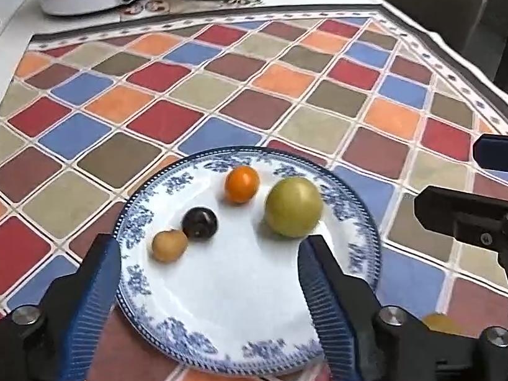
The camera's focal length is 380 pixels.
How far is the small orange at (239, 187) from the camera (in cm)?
33.5
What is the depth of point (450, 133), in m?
0.403
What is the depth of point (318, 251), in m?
0.109
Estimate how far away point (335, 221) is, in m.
0.309
